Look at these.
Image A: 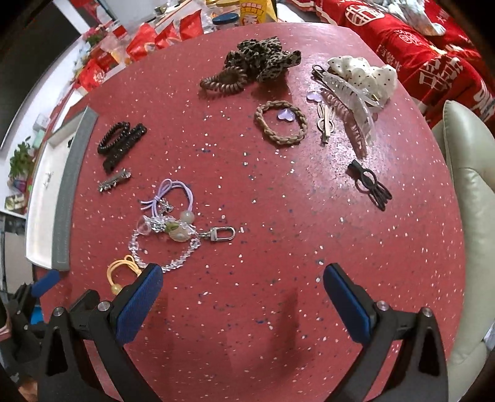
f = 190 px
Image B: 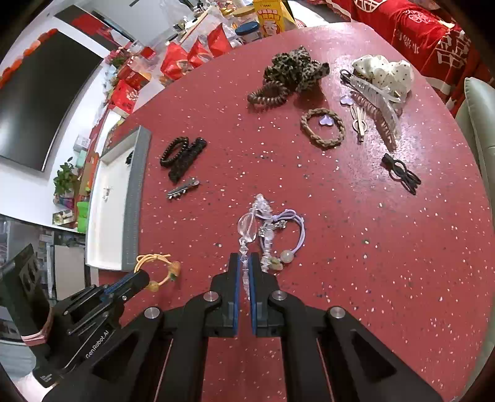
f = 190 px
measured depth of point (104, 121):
57 inches
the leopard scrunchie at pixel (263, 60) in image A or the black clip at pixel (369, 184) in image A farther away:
the leopard scrunchie
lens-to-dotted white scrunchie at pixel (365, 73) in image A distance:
6 inches
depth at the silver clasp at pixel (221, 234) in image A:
6 inches
